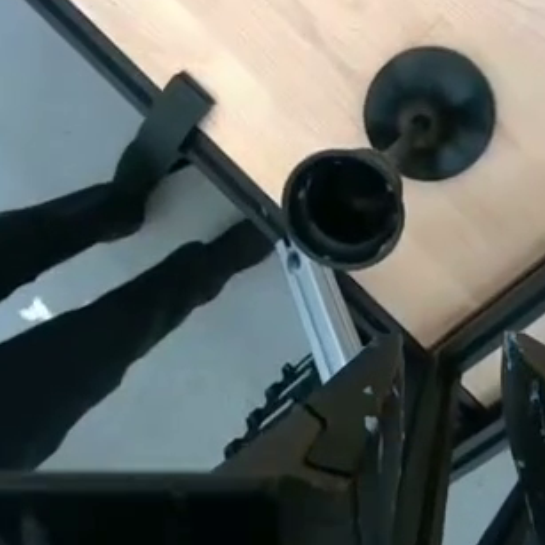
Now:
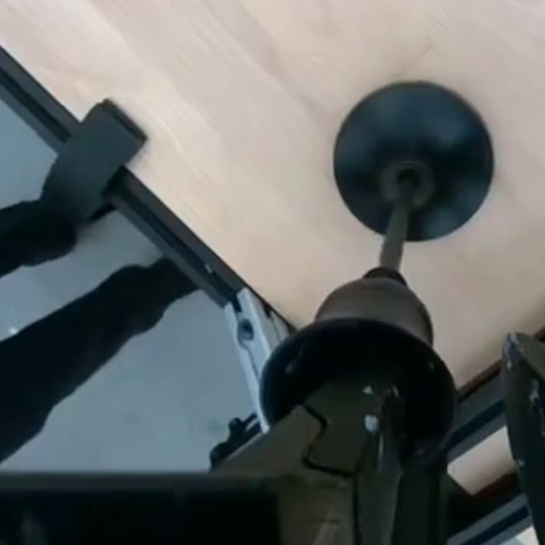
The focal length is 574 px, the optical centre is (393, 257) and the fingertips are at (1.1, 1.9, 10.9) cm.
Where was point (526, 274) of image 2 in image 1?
[527, 210]
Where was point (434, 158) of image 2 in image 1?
[441, 107]
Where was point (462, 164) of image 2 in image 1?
[462, 112]
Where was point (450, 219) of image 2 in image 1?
[456, 159]
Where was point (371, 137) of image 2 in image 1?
[394, 93]
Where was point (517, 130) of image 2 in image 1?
[514, 84]
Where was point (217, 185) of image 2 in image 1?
[270, 139]
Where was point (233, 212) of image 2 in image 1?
[283, 160]
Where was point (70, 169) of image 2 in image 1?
[153, 129]
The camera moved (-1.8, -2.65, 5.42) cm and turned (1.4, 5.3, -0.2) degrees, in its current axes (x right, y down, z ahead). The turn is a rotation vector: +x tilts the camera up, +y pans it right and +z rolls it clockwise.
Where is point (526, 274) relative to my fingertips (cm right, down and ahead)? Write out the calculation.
Same point in image 1: (527, 210)
Lens distortion: small
Without the rotation = (527, 210) rotated by (-1.4, -5.3, 0.2) degrees = (472, 225)
Disparity in x = 472 - 526 = -54 px
Pixels from centre = 472 - 393 = 79 px
Depth = (focal length * move right - pixels from centre * move ahead) / disparity = (574 * (-1.8) - 79 * 5.42) / (-54) = (-1033.2 - 428.18) / (-54) = -1461.38 / (-54) = 27.1 cm
Right of the camera = (x - centre x) * depth / focal length = (526 - 393) * 27.1 / 574 = 6.3 cm
Down from the camera = (y - centre y) * depth / focal length = (274 - 257) * 27.1 / 574 = 0.8 cm
Offset = (right, down, depth) - fingertips = (6.3, 0.8, 27.1) - (1.1, 1.9, 10.9) = (5.2, -1.1, 16.2) cm
Between the fingers? no
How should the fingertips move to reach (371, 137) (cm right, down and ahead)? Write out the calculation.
Same point in image 1: (394, 93)
Lens distortion: small
Without the rotation = (394, 93) rotated by (-1.4, -5.3, 0.2) degrees = (341, 107)
Disparity in x = 341 - 371 = -30 px
Pixels from centre = 341 - 393 = -52 px
Depth = (focal length * move right - pixels from centre * move ahead) / disparity = (574 * (-1.8) - (-52) * 5.42) / (-30) = (-1033.2 - (-281.84)) / (-30) = -751.36 / (-30) = 25.0 cm
Right of the camera = (x - centre x) * depth / focal length = (371 - 393) * 25.0 / 574 = -1.0 cm
Down from the camera = (y - centre y) * depth / focal length = (137 - 257) * 25.0 / 574 = -5.2 cm
Offset = (right, down, depth) - fingertips = (-1.0, -5.2, 25.0) - (1.1, 1.9, 10.9) = (-2.1, -7.1, 14.1) cm
Between the fingers? no
